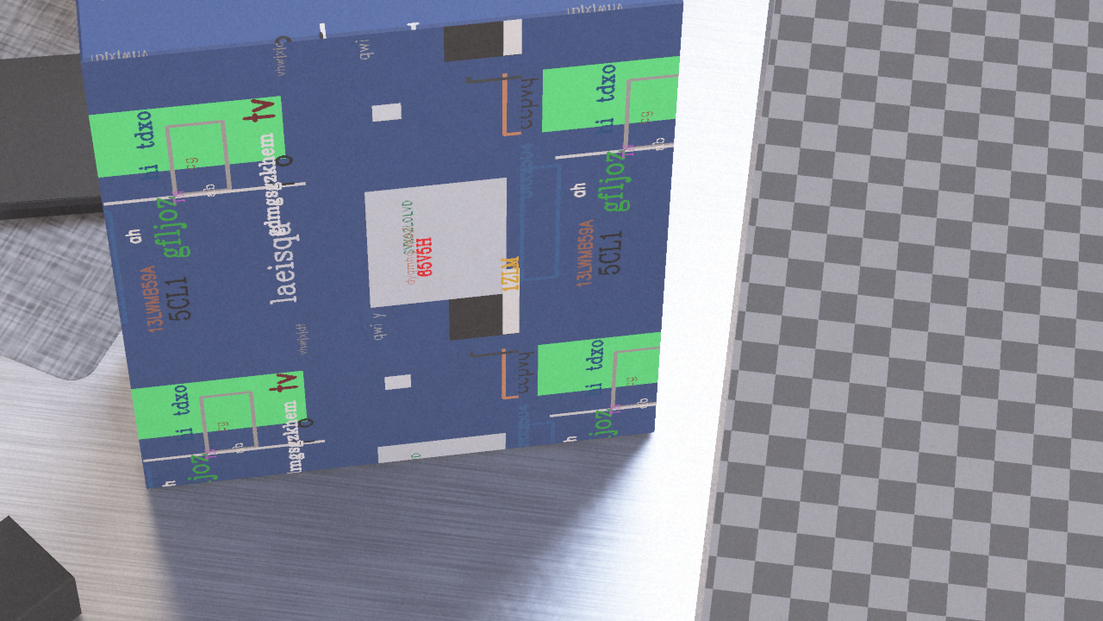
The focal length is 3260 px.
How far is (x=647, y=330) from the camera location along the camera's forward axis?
1036mm

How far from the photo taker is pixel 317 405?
104.3 centimetres

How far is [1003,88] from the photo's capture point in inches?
79.53

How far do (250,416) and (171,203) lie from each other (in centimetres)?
11.2

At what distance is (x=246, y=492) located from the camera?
106.7cm

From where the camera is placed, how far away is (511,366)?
1041 mm

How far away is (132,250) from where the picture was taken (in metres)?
0.967

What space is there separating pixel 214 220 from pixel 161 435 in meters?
0.109

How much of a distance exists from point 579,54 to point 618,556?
200 mm

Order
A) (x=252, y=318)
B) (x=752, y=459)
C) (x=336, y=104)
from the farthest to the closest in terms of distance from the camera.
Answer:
(x=752, y=459), (x=252, y=318), (x=336, y=104)

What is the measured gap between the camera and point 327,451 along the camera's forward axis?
1.064 m

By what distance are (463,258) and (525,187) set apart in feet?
0.119

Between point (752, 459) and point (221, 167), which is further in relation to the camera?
point (752, 459)

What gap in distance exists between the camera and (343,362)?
3.368 feet

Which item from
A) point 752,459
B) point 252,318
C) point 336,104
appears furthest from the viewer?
point 752,459

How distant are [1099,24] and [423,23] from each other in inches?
47.69

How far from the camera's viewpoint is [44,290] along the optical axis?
1.115 meters

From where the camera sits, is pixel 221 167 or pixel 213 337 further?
pixel 213 337

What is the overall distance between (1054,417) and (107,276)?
0.875 m

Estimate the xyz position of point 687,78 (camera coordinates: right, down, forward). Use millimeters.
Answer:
(49, -84, 1177)

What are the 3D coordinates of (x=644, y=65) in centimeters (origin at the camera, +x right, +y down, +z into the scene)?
(2.6, -7.0, 93.3)

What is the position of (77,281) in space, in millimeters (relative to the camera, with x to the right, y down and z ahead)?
(-162, -10, 1118)
